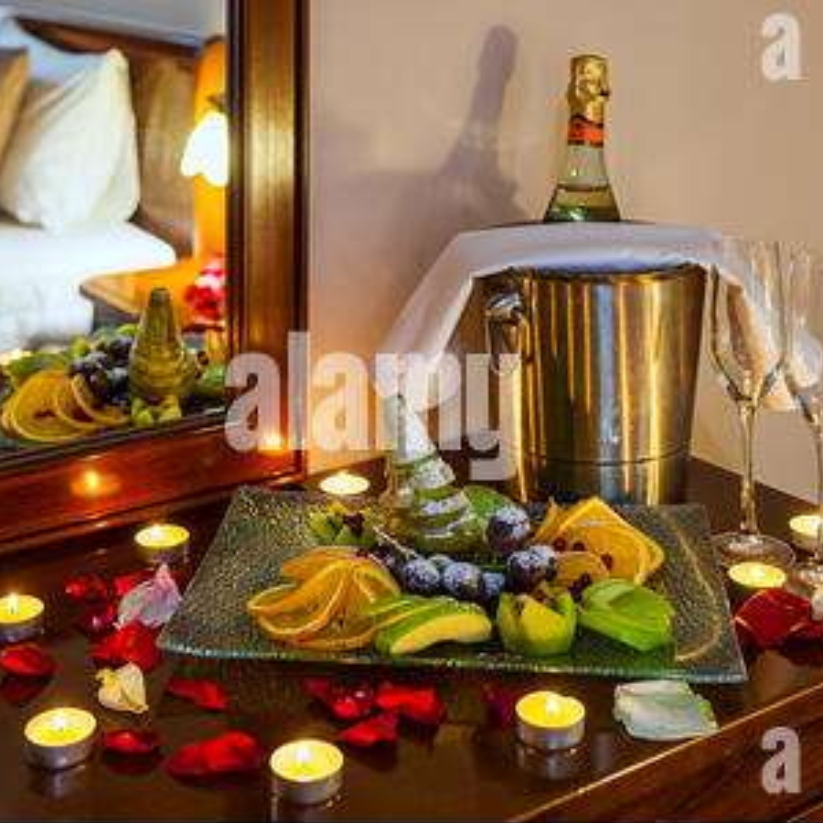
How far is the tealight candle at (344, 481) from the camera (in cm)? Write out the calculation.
Endpoints: (317, 484), (370, 485)
Physical size ≈ 4.8 cm
Apparent size = √((370 − 317)² + (485 − 484)²) = 53 px
Focal length ≈ 1260 px
Depth = focal length × physical size ÷ apparent size = 1260 × 4.8 ÷ 53 = 114.1 cm
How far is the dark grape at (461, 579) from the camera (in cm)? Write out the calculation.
Endpoints: (441, 581), (481, 581)
Physical size ≈ 2.7 cm
Apparent size = 481 − 441 = 40 px
Depth = focal length × physical size ÷ apparent size = 1260 × 2.7 ÷ 40 = 85.0 cm
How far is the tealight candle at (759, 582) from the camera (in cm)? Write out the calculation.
Endpoints: (728, 592), (785, 571)
Physical size ≈ 4.5 cm
Apparent size = √((785 − 728)² + (592 − 571)²) = 61 px
Depth = focal length × physical size ÷ apparent size = 1260 × 4.5 ÷ 61 = 93.0 cm
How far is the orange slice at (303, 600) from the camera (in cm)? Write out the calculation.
Endpoints: (267, 634), (352, 570)
Physical size ≈ 7.1 cm
Apparent size = √((352 − 267)² + (634 − 570)²) = 106 px
Depth = focal length × physical size ÷ apparent size = 1260 × 7.1 ÷ 106 = 84.4 cm
